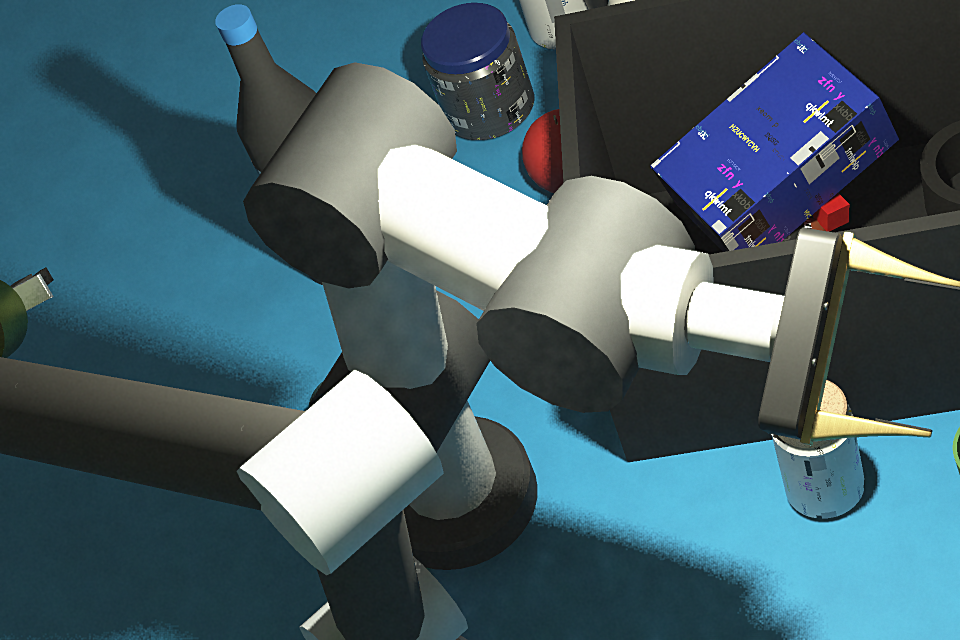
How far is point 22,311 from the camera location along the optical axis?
157.2cm

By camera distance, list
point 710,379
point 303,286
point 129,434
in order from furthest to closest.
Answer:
1. point 303,286
2. point 710,379
3. point 129,434

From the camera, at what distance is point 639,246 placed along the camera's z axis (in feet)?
4.009

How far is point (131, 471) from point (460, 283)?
0.235 metres

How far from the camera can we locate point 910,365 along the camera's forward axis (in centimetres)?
153.8

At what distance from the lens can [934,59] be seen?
1.683m

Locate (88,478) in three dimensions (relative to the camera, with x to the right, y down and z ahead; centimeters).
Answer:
(-34.4, 13.9, 176.5)

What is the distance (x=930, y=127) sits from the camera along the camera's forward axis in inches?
68.70

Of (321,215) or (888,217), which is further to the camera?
(888,217)

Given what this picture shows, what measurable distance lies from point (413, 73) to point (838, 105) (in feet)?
1.795

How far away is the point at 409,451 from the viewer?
3.765ft

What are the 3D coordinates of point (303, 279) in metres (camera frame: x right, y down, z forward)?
(-0.163, -0.037, 1.850)

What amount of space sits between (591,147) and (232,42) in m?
0.305

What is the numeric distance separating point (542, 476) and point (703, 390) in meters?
0.166

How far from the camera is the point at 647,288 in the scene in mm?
1202

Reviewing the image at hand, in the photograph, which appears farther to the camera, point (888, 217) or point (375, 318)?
point (888, 217)

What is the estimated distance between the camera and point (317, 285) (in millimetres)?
1841

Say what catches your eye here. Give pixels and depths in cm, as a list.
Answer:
- jar (477, 71): 183.7 cm
- cube (833, 213): 161.1 cm
